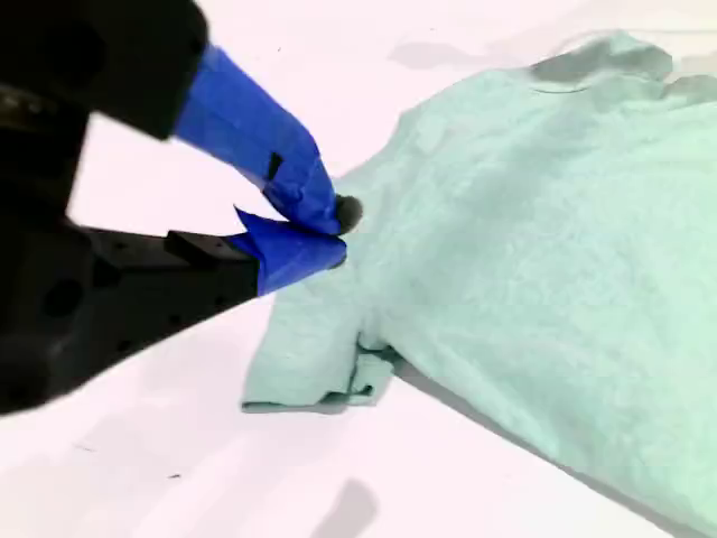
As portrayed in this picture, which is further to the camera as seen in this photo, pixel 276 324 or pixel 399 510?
pixel 276 324

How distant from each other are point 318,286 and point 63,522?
0.14 meters

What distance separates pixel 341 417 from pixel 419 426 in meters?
0.03

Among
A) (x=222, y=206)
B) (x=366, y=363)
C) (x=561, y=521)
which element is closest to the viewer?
(x=561, y=521)

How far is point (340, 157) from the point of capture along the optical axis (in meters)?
0.30

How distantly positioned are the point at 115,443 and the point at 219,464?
0.06 meters

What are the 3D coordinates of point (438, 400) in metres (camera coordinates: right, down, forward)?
(0.020, 0.057, 0.176)

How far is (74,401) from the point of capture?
0.23m

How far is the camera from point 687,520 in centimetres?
13.2

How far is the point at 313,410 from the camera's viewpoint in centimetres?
19.0

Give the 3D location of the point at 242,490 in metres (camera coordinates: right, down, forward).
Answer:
(-0.051, 0.092, 0.178)

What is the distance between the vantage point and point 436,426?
17.0 centimetres

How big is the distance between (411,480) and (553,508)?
4.4cm

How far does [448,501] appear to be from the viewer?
0.504 feet

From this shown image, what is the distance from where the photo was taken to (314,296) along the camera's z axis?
0.747 feet

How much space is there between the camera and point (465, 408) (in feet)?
0.56

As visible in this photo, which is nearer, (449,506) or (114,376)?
(449,506)

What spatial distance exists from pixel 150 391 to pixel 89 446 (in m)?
0.03

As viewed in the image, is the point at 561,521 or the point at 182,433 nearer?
the point at 561,521

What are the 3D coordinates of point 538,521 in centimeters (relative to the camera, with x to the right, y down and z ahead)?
(4.5, 8.4, 14.3)

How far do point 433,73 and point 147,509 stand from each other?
0.32 metres

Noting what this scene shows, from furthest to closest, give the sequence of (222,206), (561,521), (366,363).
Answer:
(222,206)
(366,363)
(561,521)

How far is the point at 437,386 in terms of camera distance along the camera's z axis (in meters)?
0.18
